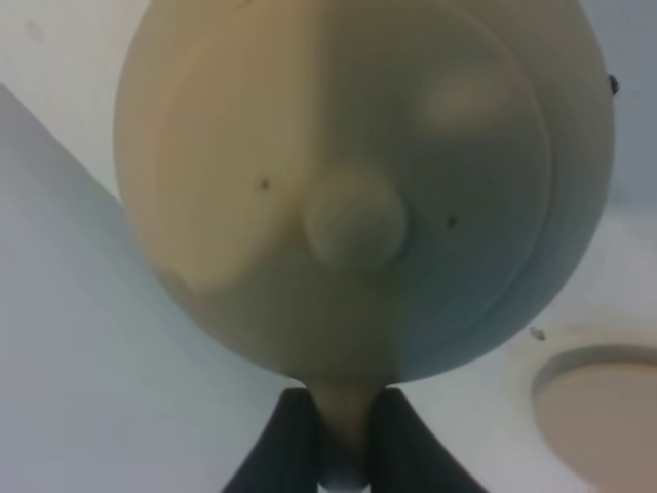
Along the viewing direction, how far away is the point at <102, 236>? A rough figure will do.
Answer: The depth is 43 cm.
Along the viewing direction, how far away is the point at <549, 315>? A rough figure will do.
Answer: The depth is 28 cm.
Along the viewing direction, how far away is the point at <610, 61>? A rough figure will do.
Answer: The depth is 18 cm.
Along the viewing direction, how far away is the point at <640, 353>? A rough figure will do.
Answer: The depth is 27 cm.
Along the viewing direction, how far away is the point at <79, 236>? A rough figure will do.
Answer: The depth is 42 cm.
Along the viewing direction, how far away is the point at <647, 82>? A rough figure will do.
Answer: The depth is 18 cm.
